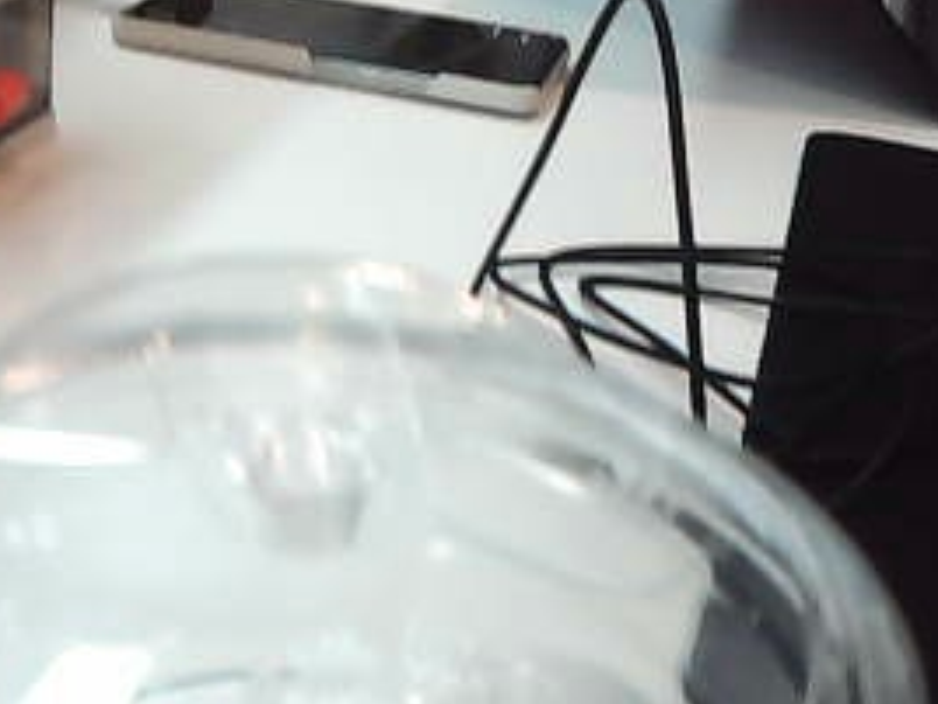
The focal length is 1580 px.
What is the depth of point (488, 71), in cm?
57.0
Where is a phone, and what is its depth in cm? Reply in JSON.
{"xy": [484, 64], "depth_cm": 57.9}
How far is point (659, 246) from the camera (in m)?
0.46
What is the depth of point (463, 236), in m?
0.46
